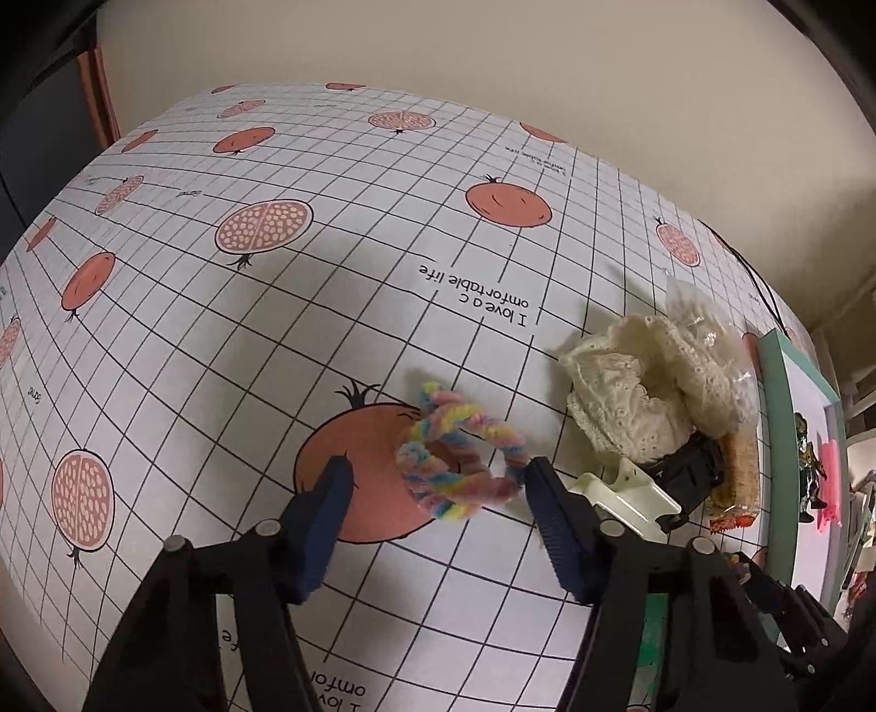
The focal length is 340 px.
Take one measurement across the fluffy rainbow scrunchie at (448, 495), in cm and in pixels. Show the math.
Actual size ≈ 4.6 cm
Edge pixels: (431, 515), (484, 413)
Size in pixels = sqrt((484 - 431)^2 + (515 - 413)^2) = 115 px
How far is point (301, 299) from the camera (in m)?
0.17
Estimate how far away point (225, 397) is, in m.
0.14
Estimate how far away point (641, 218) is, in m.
0.27
